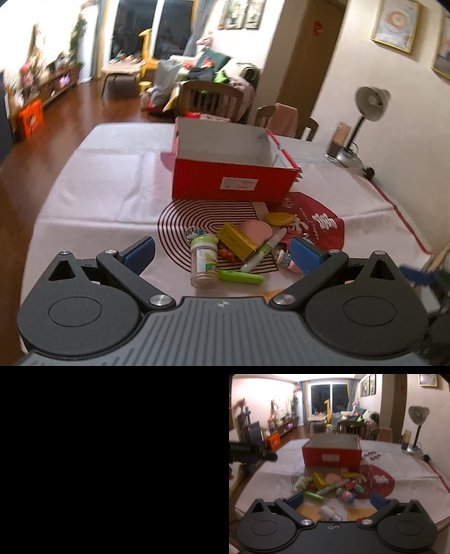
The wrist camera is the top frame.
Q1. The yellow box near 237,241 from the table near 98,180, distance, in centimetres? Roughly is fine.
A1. 35

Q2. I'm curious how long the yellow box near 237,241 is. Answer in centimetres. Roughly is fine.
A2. 7

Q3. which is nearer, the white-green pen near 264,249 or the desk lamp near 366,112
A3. white-green pen

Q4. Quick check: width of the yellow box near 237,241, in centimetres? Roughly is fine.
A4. 4

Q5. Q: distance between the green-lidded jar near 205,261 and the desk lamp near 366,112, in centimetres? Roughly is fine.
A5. 80

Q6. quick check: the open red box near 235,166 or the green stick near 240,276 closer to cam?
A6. green stick

